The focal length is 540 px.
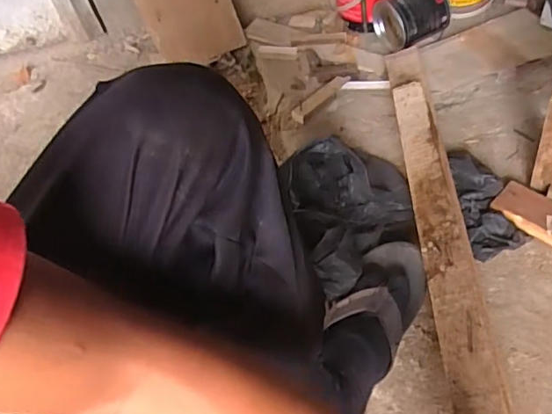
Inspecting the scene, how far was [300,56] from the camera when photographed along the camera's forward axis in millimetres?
1085

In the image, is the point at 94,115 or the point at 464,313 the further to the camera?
the point at 464,313

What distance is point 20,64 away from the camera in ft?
4.365

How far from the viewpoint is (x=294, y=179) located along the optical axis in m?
0.838

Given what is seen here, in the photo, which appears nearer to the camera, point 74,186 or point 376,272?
point 74,186

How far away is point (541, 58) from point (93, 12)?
0.997m

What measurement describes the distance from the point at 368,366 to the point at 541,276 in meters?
0.286

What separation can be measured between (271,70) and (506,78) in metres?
0.488

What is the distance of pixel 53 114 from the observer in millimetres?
1227

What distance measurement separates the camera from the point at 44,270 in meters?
0.306

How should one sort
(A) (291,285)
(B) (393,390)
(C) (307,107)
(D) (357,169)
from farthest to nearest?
(C) (307,107)
(D) (357,169)
(B) (393,390)
(A) (291,285)

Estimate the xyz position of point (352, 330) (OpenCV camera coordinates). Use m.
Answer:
(0.097, 0.150, 0.679)

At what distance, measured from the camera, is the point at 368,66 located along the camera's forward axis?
105.4 centimetres

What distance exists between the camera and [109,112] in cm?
36.2

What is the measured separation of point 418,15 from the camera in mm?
1032

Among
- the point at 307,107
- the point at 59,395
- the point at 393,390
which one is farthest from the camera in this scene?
the point at 307,107

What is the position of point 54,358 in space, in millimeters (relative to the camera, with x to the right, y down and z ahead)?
(-103, 70, 290)

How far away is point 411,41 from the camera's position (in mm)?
1020

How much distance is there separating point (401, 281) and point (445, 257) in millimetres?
65

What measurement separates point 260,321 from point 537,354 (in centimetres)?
42.4

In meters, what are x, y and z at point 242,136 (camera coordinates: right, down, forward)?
(-0.022, -0.051, 0.388)

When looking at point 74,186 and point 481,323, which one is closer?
point 74,186

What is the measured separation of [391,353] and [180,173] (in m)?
0.415
